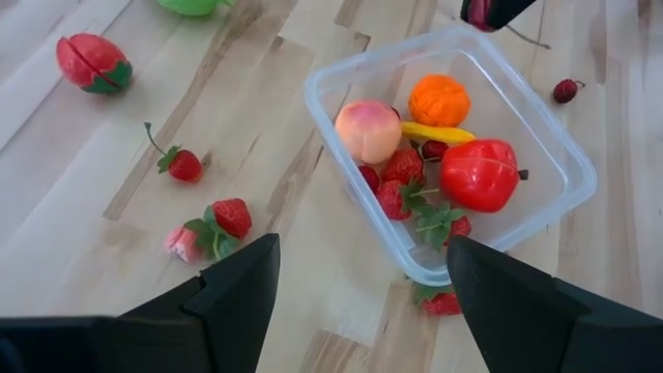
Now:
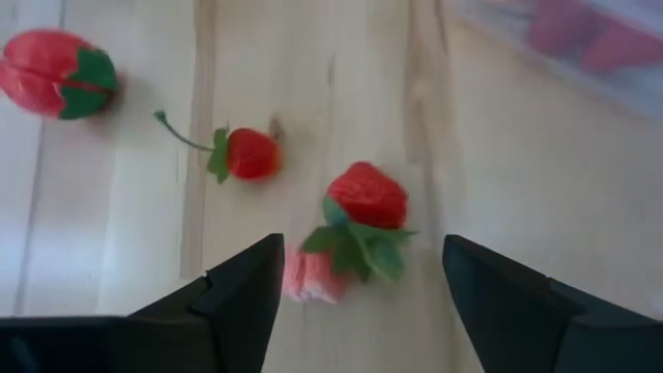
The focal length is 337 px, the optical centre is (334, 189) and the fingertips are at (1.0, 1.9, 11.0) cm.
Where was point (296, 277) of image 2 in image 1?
[174, 238]
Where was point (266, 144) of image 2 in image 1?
[197, 166]
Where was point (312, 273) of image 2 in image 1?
[183, 239]
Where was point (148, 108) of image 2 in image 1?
[139, 108]
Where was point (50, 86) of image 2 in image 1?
[89, 72]
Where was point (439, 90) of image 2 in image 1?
[301, 184]
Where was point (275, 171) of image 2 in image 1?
[194, 181]
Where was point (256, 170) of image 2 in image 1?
[183, 176]
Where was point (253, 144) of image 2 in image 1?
[189, 163]
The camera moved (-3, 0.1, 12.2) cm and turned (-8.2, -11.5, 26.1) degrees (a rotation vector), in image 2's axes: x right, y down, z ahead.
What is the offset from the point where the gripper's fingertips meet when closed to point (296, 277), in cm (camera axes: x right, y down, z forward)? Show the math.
Same point in image 1: (174, 238)
Lens distortion: small
Without the rotation = (174, 238) rotated by (8.2, 11.5, -26.1) degrees = (275, 235)
Disparity in y = 235 − 277 = -42 px
Pixels from centre = 235 − 189 = 46 px
Depth = (focal length × move down − pixels from centre × move ahead) ÷ disparity = (337 × 0.1 − 46 × 12.2) ÷ (-42) = (33.7 − 561.2) ÷ (-42) = -527.5 ÷ (-42) = 12.6 cm
Right of the camera = (x − centre x) × depth ÷ focal length = (296 − 334) × 12.6 ÷ 337 = -1.4 cm
Down from the camera = (y − centre y) × depth ÷ focal length = (277 − 189) × 12.6 ÷ 337 = 3.3 cm
From the fingertips = (right, down, depth) − fingertips = (-1.4, 3.3, 12.6) − (1.0, 1.9, 11.0) = (-2.4, 1.4, 1.6) cm
Between the fingers? maybe
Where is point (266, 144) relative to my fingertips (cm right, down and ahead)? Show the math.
Same point in image 1: (197, 166)
Lens distortion: small
Without the rotation = (197, 166) rotated by (8.2, 11.5, -26.1) degrees = (261, 166)
Disparity in y = 166 − 144 = 22 px
Pixels from centre = 166 − 189 = -23 px
Depth = (focal length × move down − pixels from centre × move ahead) ÷ disparity = (337 × 0.1 − (-23) × 12.2) ÷ 22 = (33.7 − (-280.6)) ÷ 22 = 314.3 ÷ 22 = 14.3 cm
Right of the camera = (x − centre x) × depth ÷ focal length = (266 − 334) × 14.3 ÷ 337 = -2.9 cm
Down from the camera = (y − centre y) × depth ÷ focal length = (144 − 189) × 14.3 ÷ 337 = -1.9 cm
From the fingertips = (right, down, depth) − fingertips = (-2.9, -1.9, 14.3) − (1.0, 1.9, 11.0) = (-3.9, -3.8, 3.3) cm
Between the fingers? no
